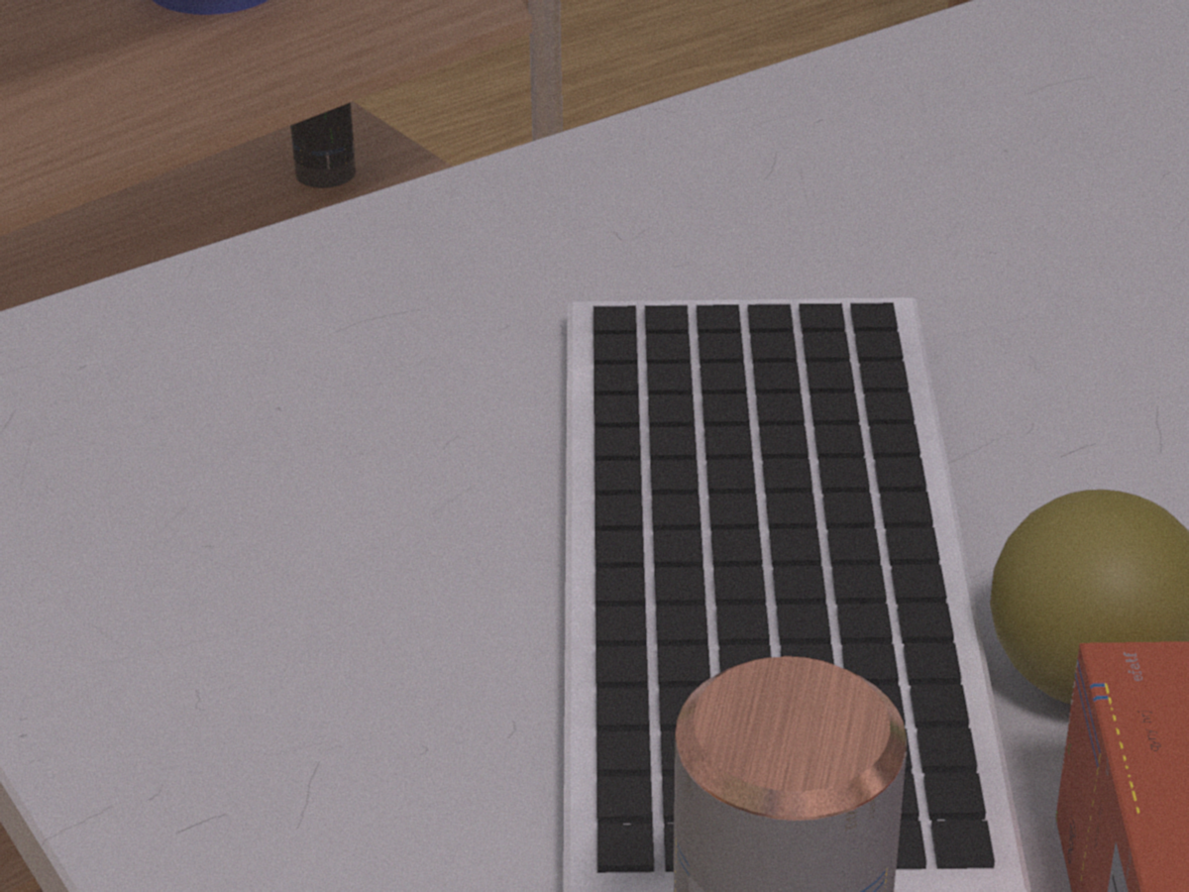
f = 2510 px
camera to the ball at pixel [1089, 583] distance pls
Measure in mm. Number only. 732
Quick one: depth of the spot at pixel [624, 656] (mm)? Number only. 769
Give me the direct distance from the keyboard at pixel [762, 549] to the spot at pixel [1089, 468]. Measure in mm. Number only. 133
